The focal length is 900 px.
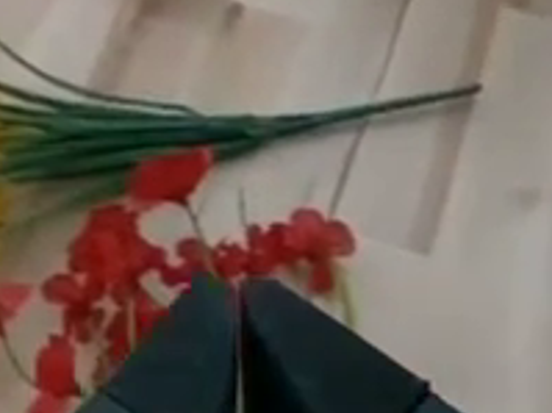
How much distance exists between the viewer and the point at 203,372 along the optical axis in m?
0.08

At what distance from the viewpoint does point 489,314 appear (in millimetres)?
382

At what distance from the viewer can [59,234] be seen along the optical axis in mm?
389

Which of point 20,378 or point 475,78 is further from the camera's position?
point 475,78

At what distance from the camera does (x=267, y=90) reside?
1.434 ft

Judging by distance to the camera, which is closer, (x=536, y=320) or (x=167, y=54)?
(x=536, y=320)

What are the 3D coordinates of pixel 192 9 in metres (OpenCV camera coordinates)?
(-0.044, -0.103, 0.462)

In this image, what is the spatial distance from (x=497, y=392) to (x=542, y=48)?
0.18m

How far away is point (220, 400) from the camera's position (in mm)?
75

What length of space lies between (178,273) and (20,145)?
0.339ft

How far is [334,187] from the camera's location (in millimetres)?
410

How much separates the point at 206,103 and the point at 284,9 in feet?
0.24

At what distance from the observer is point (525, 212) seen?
40.9 cm

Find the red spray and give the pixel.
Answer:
(162, 250)

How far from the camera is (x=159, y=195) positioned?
317 millimetres

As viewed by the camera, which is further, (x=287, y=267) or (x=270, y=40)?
(x=270, y=40)

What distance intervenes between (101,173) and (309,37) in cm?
13.1

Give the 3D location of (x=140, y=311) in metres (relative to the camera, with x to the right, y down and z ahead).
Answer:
(-0.053, 0.040, 0.341)
